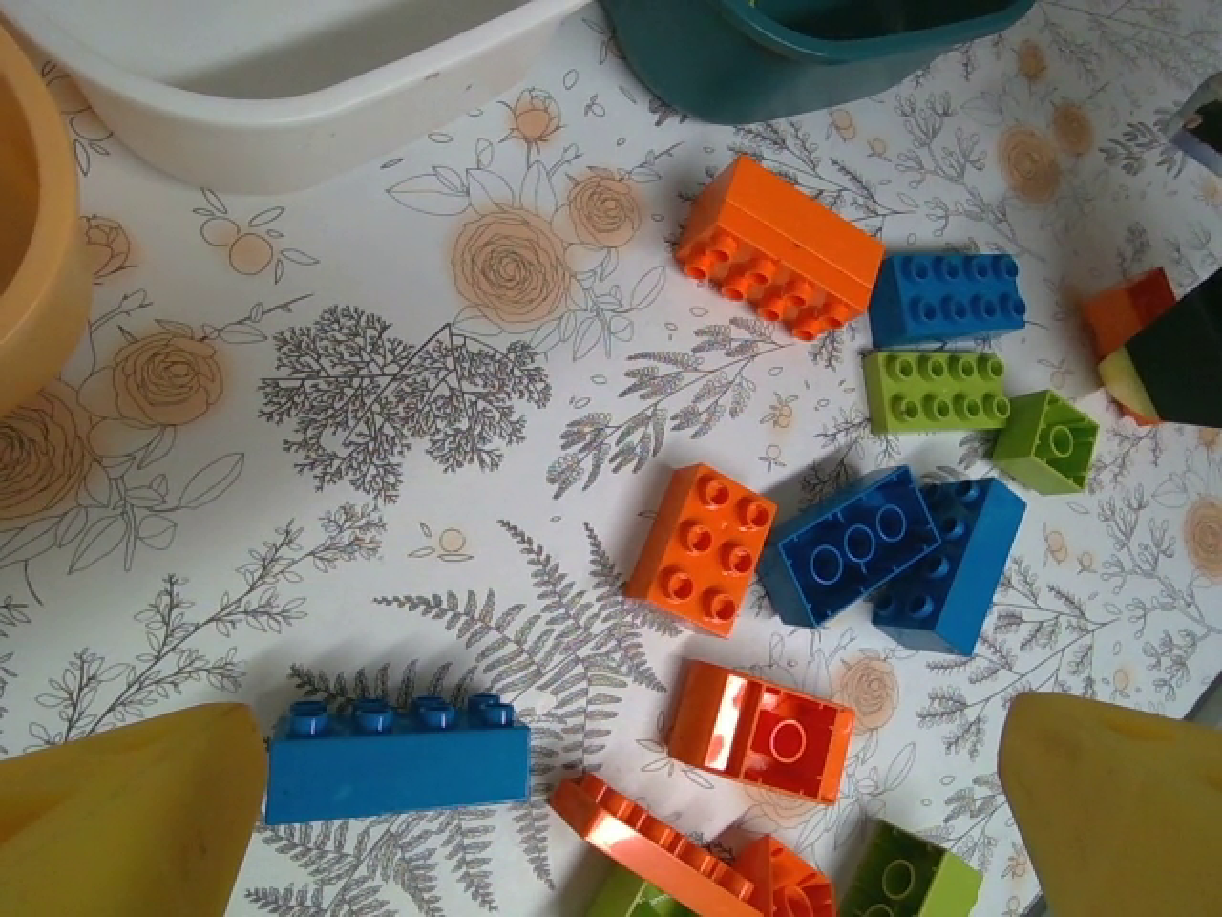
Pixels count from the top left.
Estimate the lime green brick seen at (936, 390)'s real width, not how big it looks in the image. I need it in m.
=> 0.031 m
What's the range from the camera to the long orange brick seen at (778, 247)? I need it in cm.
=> 24.7 cm
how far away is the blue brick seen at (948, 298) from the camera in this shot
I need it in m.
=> 0.288 m
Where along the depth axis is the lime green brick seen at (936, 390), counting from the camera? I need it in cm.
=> 29.5 cm
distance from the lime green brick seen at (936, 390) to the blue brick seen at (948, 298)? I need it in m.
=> 0.036 m
